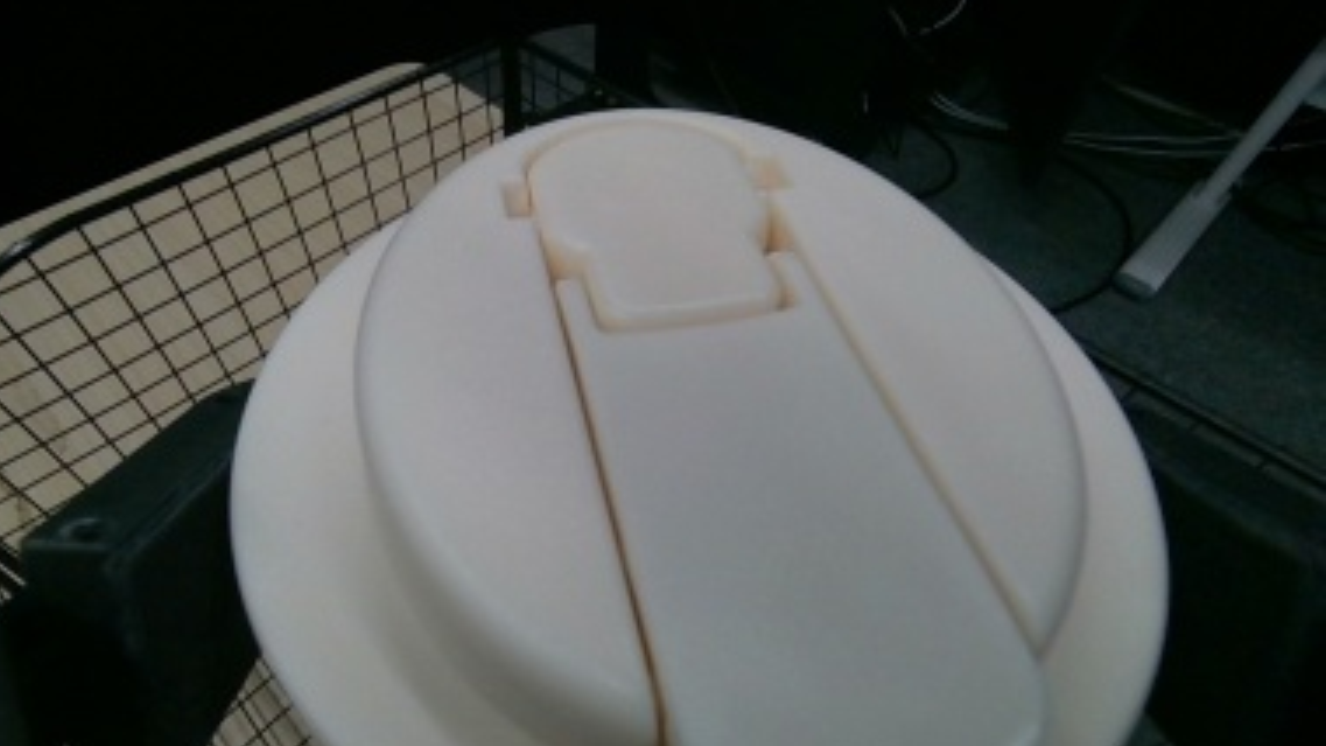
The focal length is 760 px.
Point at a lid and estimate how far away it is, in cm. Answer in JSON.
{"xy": [697, 453], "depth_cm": 6.0}
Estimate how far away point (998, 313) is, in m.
0.07
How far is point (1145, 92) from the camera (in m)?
1.82
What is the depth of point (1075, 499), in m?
0.06
